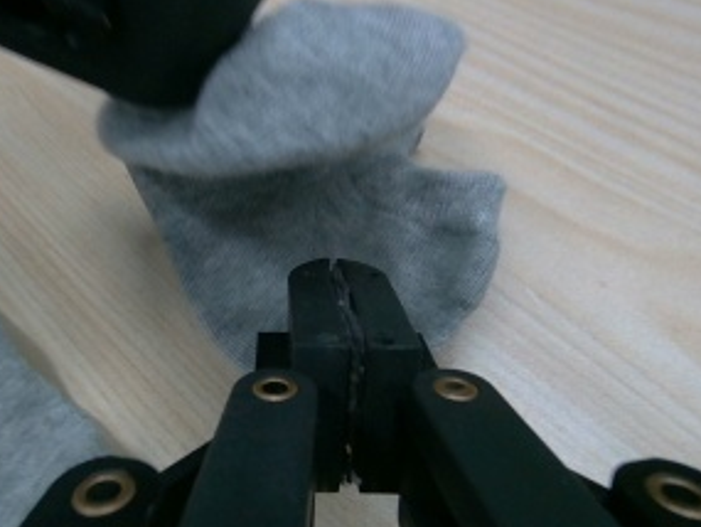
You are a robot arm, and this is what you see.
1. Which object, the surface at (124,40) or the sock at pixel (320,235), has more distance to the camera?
The sock at pixel (320,235) is farther.
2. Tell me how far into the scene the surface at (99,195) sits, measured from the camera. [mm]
I'd estimate 146 mm.
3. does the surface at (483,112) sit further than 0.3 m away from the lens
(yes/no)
no
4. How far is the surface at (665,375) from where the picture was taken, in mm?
Approximately 129 mm.
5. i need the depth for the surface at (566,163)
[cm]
It's about 16.0 cm away.
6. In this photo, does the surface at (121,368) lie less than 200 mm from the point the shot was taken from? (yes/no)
yes
